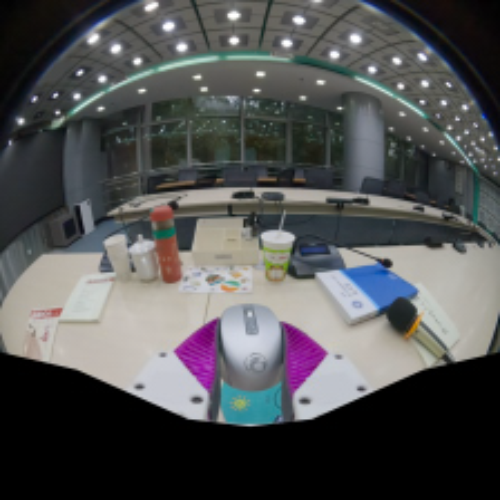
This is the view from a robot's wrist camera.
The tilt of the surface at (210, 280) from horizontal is 1 deg.
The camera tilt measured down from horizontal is 25 deg.
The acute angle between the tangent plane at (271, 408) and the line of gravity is 90 deg.
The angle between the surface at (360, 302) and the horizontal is 1 deg.
